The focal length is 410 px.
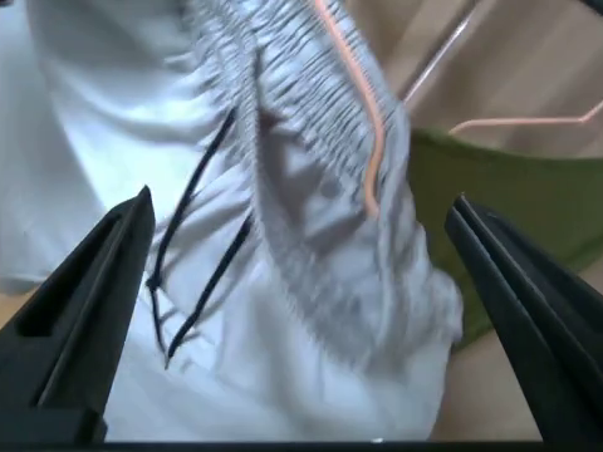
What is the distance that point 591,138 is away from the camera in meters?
0.575

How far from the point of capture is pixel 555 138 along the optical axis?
60.3 cm

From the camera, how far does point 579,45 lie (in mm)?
541

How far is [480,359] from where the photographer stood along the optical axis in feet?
2.805

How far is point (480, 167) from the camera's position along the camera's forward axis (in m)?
0.432

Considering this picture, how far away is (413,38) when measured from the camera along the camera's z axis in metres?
0.678

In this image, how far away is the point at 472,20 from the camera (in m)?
0.610
